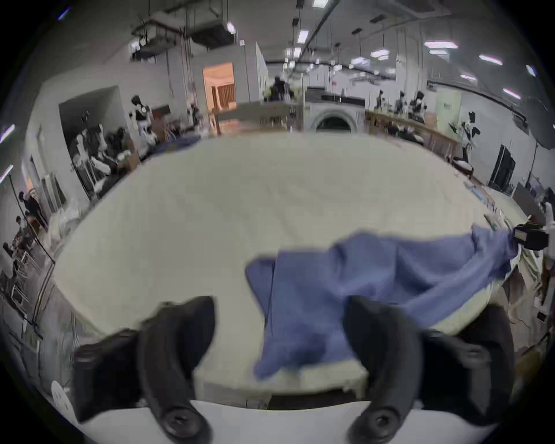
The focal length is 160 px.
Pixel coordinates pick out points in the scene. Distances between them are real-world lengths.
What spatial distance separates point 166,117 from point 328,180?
18.108 feet

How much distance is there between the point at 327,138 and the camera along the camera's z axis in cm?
74.8

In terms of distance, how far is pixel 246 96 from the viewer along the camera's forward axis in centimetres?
470.8

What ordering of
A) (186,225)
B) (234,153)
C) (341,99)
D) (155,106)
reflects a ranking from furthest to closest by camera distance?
1. (155,106)
2. (341,99)
3. (234,153)
4. (186,225)

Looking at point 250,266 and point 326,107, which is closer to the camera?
point 250,266

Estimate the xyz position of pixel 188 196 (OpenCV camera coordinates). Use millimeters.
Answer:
(-225, -64, 373)

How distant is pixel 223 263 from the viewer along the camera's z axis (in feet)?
0.77

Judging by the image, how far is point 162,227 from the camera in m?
0.29

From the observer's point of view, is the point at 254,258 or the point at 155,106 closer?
the point at 254,258

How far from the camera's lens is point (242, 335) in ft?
0.52

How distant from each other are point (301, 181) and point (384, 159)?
42.8cm

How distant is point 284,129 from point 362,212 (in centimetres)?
168.8

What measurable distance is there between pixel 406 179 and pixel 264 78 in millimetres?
6376

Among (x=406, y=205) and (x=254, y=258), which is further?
(x=406, y=205)

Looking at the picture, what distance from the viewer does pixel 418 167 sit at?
51.6 centimetres

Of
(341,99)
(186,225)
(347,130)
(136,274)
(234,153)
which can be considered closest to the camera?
(136,274)

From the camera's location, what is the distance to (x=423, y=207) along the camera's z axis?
0.31 m

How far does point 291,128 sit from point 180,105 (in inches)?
201.32

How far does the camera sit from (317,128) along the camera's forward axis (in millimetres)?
1309

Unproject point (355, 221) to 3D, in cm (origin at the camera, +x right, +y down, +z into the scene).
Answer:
(14.4, -0.2, 28.6)

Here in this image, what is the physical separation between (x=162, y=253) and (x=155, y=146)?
11.923 feet

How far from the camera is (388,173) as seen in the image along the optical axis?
0.45m

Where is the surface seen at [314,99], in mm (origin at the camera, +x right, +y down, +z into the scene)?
(307, -1043, 1121)
